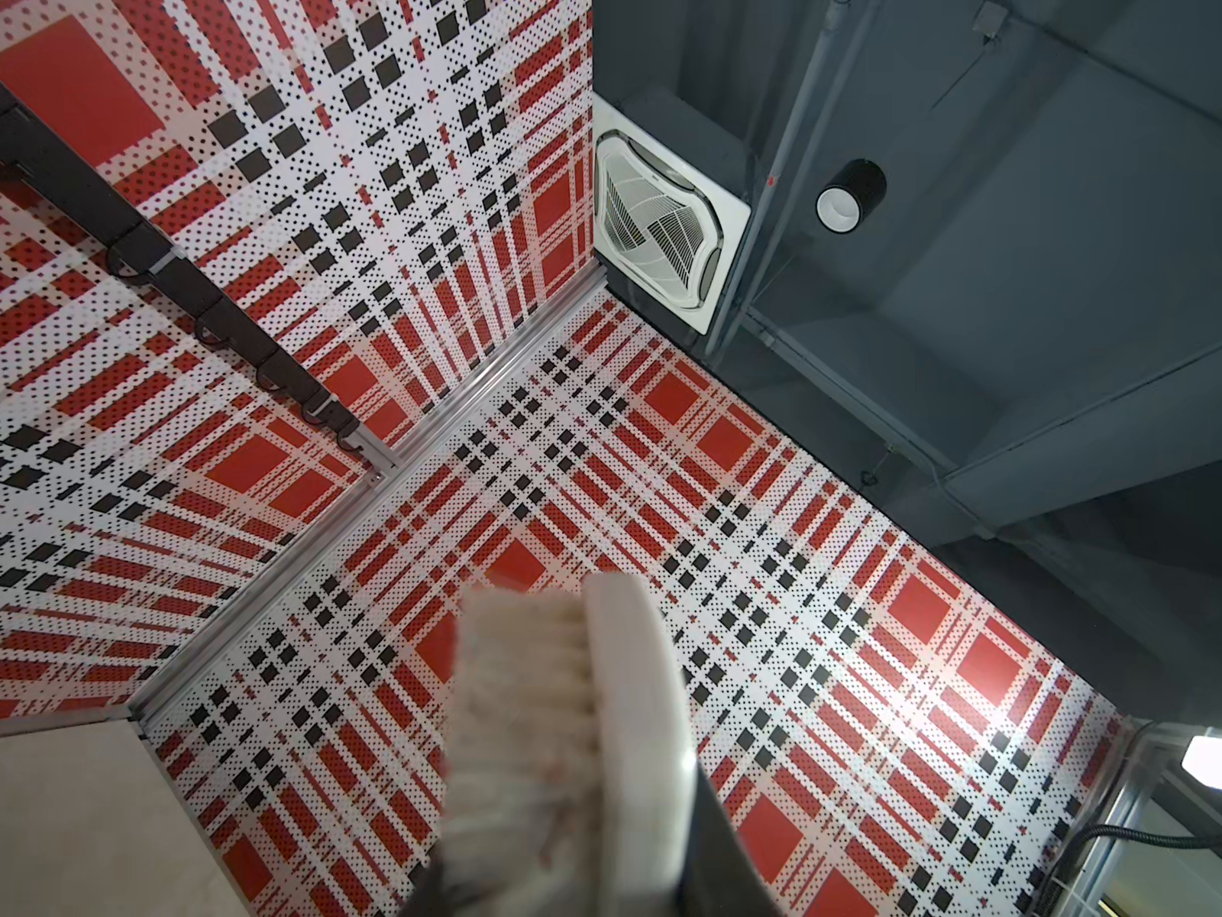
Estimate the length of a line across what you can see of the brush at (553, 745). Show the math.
Real size: about 3.1 cm
Edge pixels: (444, 745), (692, 745)
Apparent size = 692 - 444 = 248 px
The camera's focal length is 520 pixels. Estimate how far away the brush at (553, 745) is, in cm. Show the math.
Distance from the camera = focal length * real size / apparent size = 520 * 3.1 / 248 = 6.5 cm
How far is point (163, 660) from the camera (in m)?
0.73
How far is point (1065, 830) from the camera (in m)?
0.68
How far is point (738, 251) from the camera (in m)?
2.44
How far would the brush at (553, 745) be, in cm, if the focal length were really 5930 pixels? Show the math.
Distance from the camera = focal length * real size / apparent size = 5930 * 3.1 / 248 = 74.1 cm
